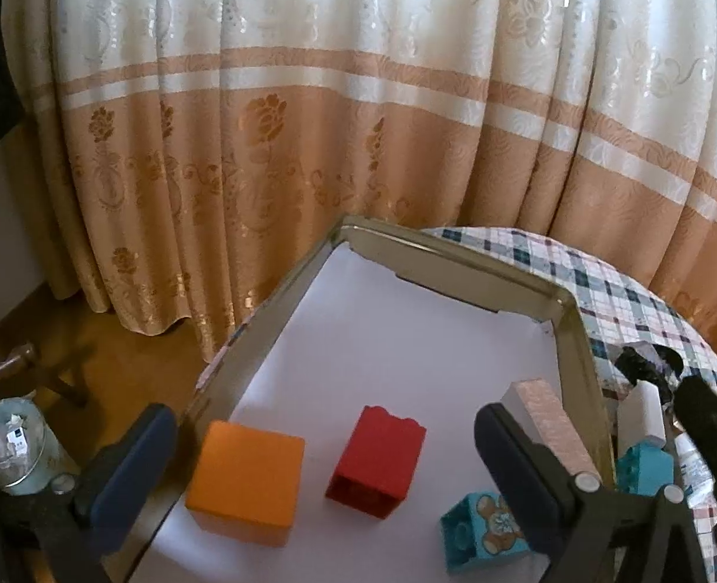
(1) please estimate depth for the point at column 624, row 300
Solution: About 33.9 cm from the camera.
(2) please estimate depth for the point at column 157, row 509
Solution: About 11.4 cm from the camera.
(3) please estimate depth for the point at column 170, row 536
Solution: About 11.2 cm from the camera.
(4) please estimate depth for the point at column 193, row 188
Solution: About 59.4 cm from the camera.
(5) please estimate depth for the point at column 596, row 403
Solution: About 17.0 cm from the camera.
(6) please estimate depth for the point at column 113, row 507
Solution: About 5.6 cm from the camera.
